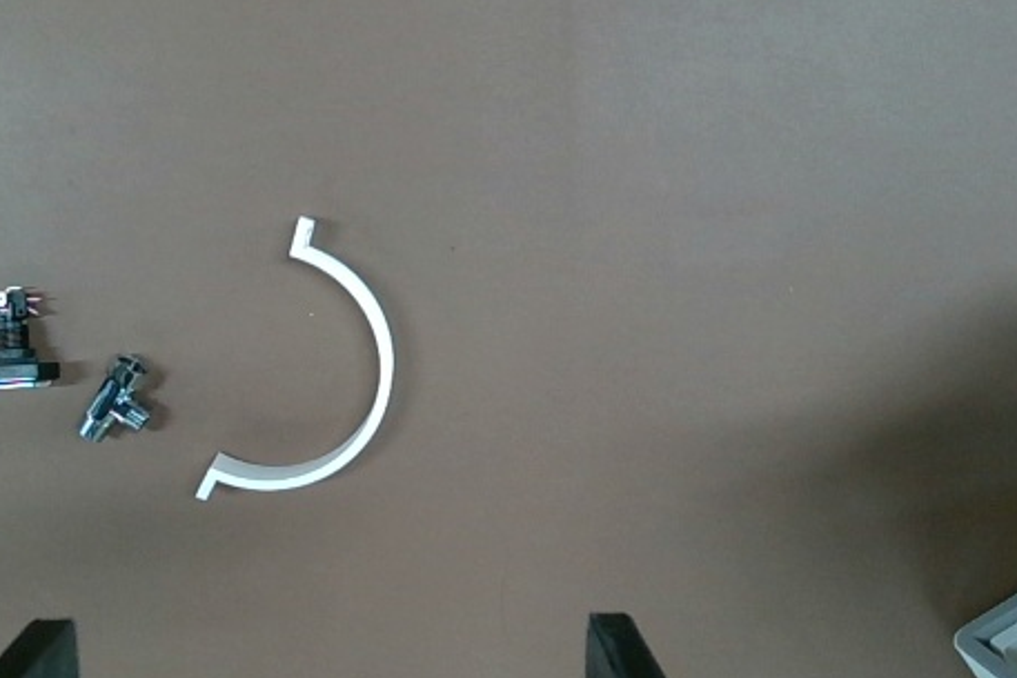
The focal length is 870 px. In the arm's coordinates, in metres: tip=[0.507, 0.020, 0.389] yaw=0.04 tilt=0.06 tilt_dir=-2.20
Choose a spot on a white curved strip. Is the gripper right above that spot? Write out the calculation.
White curved strip: pixel (230, 472)
Going straight down, the gripper lands at: (400, 321)
Error right in the image ≈ -0.112 m
Error up in the image ≈ -0.097 m
Image right, in the arm's axes = (cos(yaw), sin(yaw)) = (cos(0.04), sin(0.04)) = (0.999, 0.040)
Image up, in the arm's axes = (-sin(yaw), cos(yaw)) = (-0.040, 0.999)
Move = error right × image right + error up × image up = -0.112 × (0.999, 0.040) + (-0.097) × (-0.040, 0.999) = (-0.108, -0.101) m
New position = tip + move = (0.507, 0.020) + (-0.108, -0.101) = (0.399, -0.081) m
Length of the move = √((-0.108)² + (-0.101)²) = 0.148 m
Lined up (within 0.02 m)? 0.148 ≥ 0.02, so no
